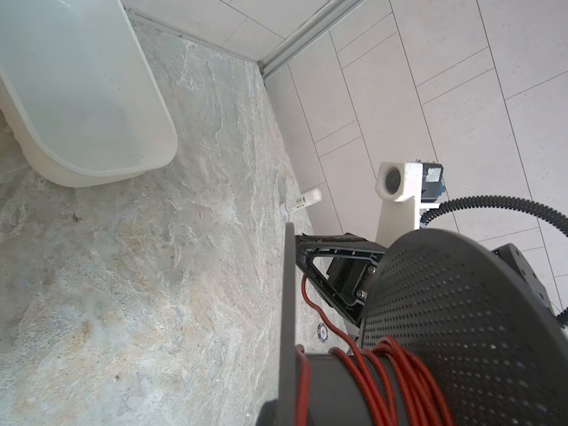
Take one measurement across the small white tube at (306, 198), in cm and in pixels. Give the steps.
True size ≈ 10.2 cm
Edges: (280, 210), (321, 192)
Size in the image = √((321 − 280)² + (210 − 192)²) = 45 px
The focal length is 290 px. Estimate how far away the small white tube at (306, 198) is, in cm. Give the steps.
Depth = focal length × true size / size in the image = 290 × 10.2 / 45 = 65.7 cm
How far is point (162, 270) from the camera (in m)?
0.40
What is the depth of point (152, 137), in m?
0.40
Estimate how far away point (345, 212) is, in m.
0.78
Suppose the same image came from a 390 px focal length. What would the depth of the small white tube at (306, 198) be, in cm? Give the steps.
Depth = focal length × true size / size in the image = 390 × 10.2 / 45 = 88.4 cm
